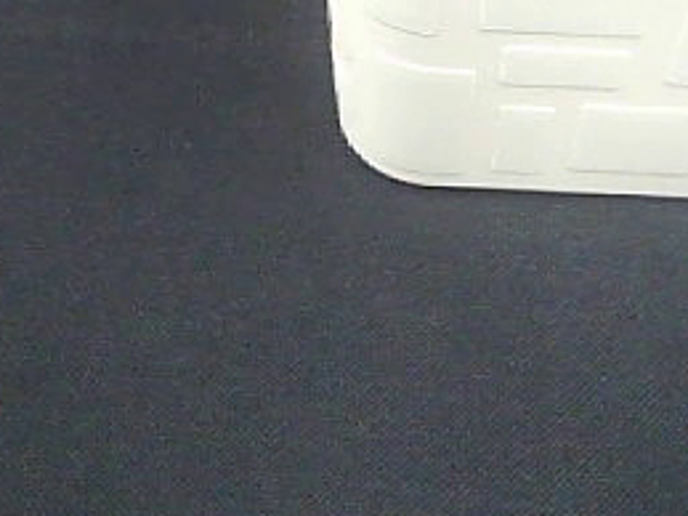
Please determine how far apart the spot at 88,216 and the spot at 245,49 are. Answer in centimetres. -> 8cm.
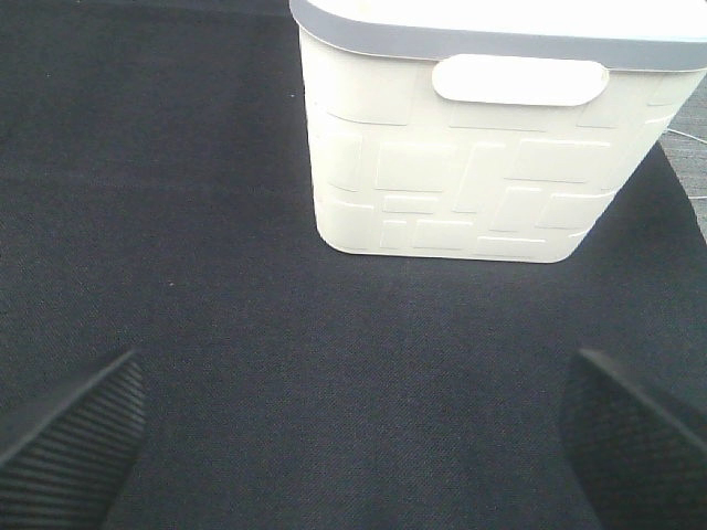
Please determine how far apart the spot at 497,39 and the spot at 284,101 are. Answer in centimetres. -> 29cm.
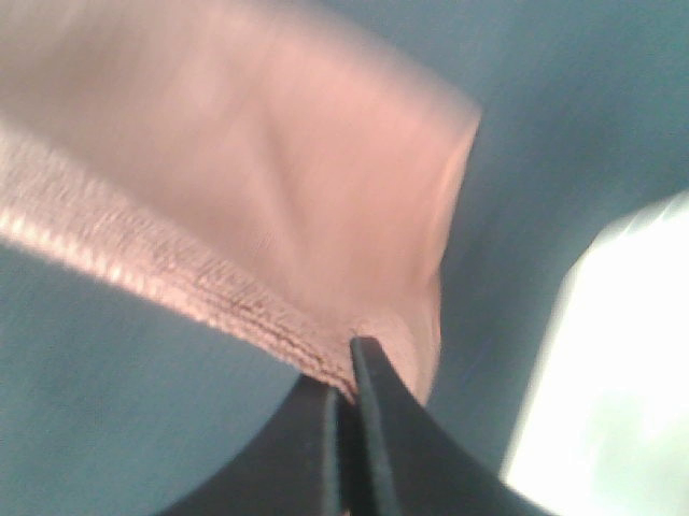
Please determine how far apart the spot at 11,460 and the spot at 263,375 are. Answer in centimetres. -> 13cm.
